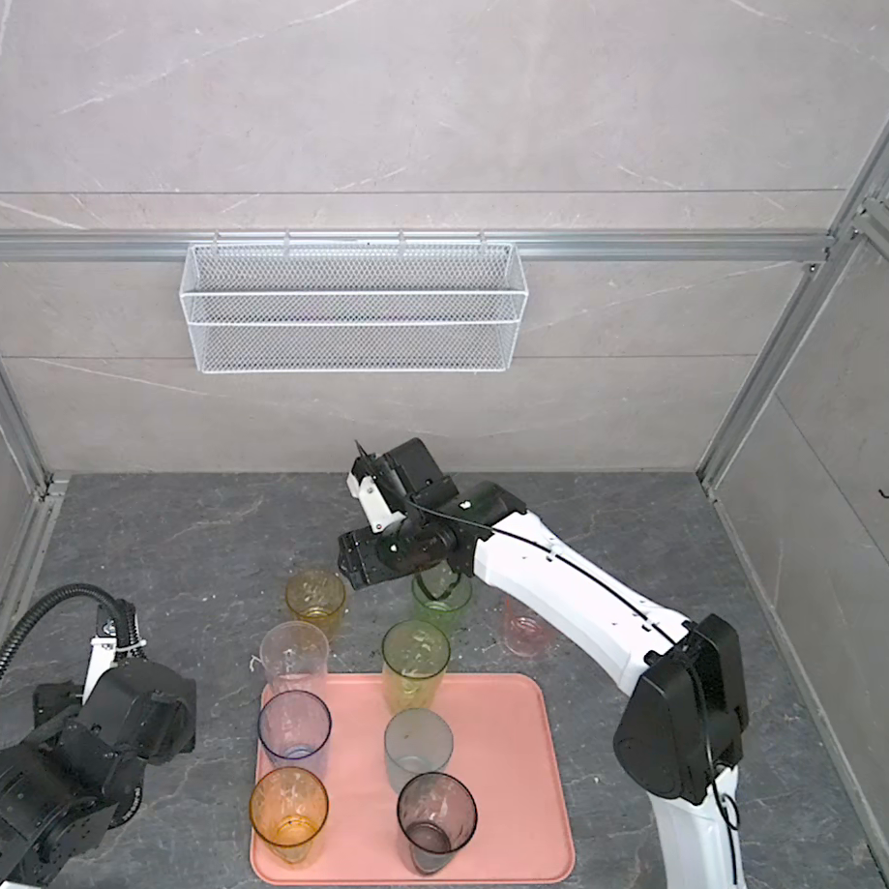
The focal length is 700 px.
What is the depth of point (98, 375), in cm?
110.6
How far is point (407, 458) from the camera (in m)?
0.70
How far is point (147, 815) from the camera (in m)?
0.86
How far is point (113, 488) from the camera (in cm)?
122.1
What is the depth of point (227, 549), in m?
1.13
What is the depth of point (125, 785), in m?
0.52
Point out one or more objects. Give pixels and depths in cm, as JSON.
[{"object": "white wire mesh basket", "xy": [251, 318], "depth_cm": 90.4}]
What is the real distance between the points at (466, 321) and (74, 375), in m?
0.62
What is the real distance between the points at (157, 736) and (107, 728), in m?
0.04
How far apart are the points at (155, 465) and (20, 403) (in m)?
0.24
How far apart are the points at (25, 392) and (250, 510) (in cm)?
41.0
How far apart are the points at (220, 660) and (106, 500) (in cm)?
38.9
